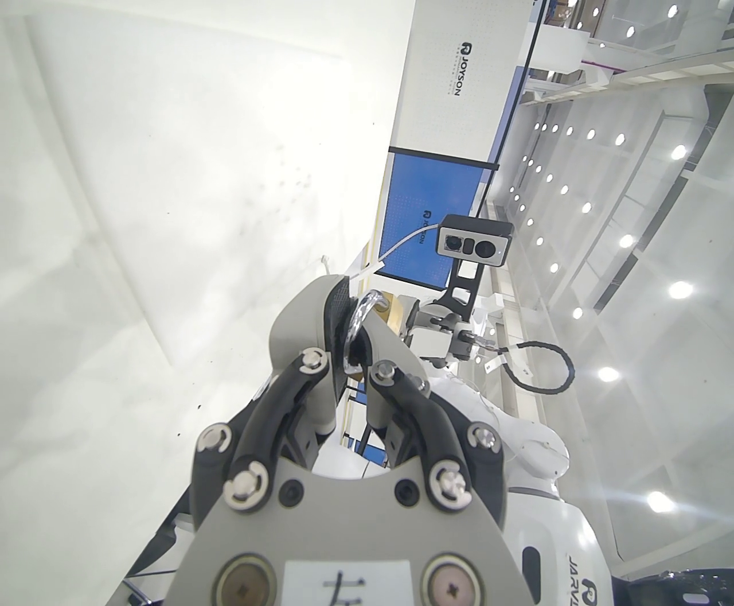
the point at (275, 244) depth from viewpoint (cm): 28.1
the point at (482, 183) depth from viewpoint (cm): 269.9
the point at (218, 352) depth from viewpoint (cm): 25.1
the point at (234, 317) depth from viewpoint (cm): 25.5
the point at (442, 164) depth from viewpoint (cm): 275.1
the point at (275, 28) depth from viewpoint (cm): 18.4
